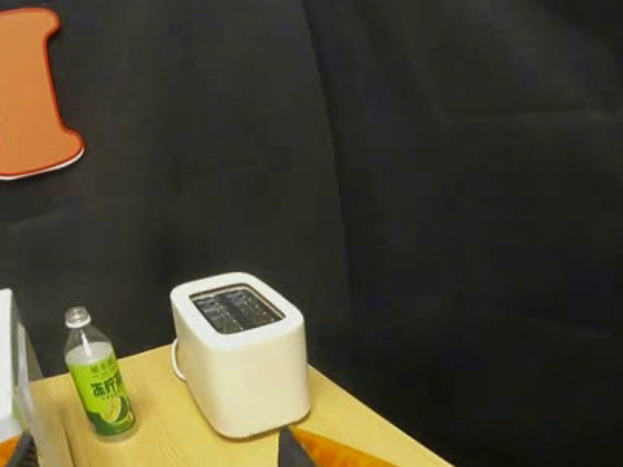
[request] Give the depth of the bottle at (95, 392) relative to the camera. Use a full sentence.
[reply] Along the camera's viewing axis, the bottle at (95, 392) is 50.0 centimetres out.
[request] Depth to point (480, 455), please. Use a full sentence.
[reply] Along the camera's viewing axis, point (480, 455) is 90.1 centimetres out.
[request] distance camera point (288, 211)
Use a full sentence.
[reply] The depth of point (288, 211) is 98.5 centimetres.
